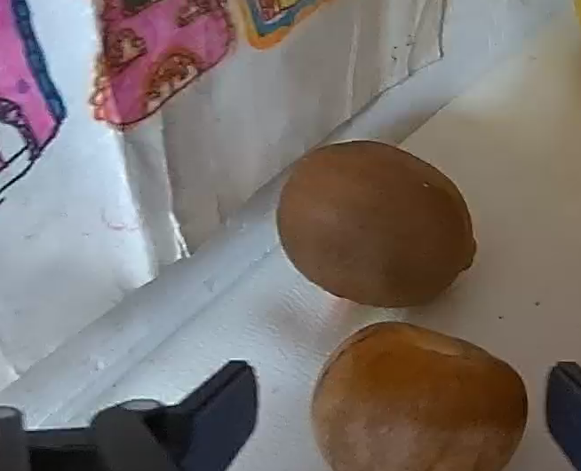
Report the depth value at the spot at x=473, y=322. The depth is 8.1 inches.
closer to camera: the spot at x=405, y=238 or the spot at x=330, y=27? the spot at x=405, y=238
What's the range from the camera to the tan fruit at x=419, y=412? Maybe 5.4 inches.
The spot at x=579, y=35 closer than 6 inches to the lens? No
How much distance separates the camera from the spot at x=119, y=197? Maybe 6.8 inches.
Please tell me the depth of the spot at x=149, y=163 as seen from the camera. Looks like 7.0 inches.
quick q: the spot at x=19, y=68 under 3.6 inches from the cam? No
